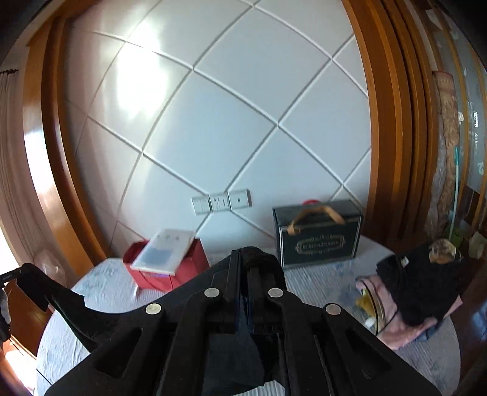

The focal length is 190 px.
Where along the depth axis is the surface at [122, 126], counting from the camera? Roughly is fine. ~662 mm
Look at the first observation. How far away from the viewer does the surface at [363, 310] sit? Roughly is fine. ~366 mm
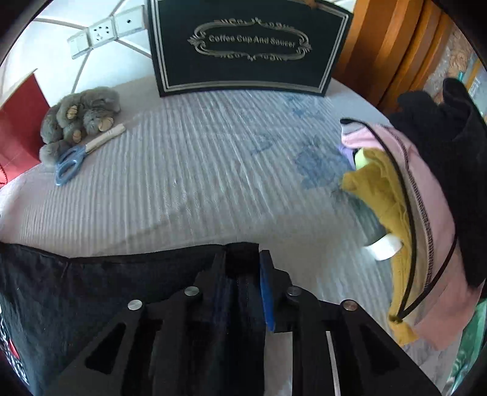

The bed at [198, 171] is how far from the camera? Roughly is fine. ~175 mm
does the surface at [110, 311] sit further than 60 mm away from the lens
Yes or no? Yes
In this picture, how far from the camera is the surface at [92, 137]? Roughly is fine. ~186 mm
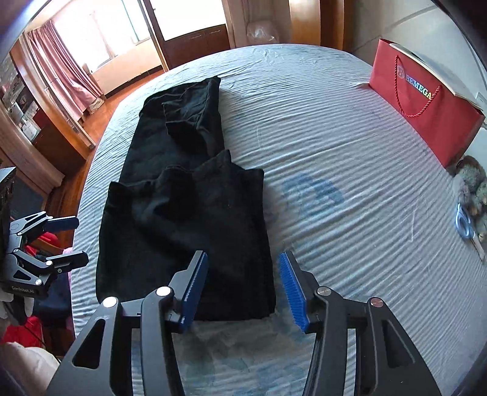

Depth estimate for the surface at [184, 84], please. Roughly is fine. ~359 mm
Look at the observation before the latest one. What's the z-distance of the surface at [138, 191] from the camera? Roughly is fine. ~161 mm
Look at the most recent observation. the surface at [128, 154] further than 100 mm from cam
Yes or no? Yes
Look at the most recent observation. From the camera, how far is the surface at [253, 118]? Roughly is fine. ~278 mm
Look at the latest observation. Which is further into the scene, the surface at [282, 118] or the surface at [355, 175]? The surface at [282, 118]
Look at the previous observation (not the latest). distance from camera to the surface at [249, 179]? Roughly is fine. ~174 mm
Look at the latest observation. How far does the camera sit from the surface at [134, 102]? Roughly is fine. ~418 mm
